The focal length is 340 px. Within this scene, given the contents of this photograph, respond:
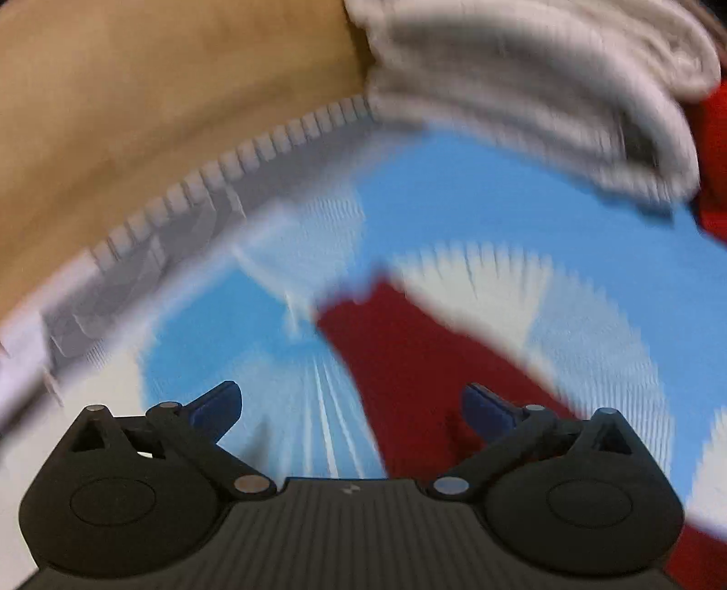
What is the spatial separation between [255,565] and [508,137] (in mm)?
498

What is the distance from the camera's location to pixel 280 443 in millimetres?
183

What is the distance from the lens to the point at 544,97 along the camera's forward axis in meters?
0.34

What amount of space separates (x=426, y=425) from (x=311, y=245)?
0.629 ft

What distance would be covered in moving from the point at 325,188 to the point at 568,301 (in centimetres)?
28.3

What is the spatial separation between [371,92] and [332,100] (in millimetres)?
73

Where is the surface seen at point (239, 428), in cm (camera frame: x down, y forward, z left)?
(8.4, 19.1, 7.8)

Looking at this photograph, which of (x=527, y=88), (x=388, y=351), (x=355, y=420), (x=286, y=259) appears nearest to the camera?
(x=355, y=420)

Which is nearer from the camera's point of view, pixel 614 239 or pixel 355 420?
pixel 355 420

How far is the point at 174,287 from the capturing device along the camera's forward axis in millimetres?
287

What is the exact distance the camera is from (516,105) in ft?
1.20

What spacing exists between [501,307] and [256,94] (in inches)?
17.97

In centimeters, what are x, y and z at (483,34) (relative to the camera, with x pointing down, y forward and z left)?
(-34.1, 32.4, -15.8)

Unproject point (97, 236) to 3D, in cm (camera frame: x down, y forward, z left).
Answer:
(-8.1, 34.5, 35.4)

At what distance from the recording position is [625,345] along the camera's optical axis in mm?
199

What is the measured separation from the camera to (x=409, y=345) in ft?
0.74

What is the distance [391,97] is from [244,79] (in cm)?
24.3

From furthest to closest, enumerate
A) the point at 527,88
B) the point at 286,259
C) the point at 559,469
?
the point at 527,88, the point at 286,259, the point at 559,469

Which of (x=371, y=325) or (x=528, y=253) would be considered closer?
(x=371, y=325)

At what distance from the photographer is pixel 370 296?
0.843 feet

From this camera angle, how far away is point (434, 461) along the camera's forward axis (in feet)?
0.55

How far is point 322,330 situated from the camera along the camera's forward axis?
0.782 ft
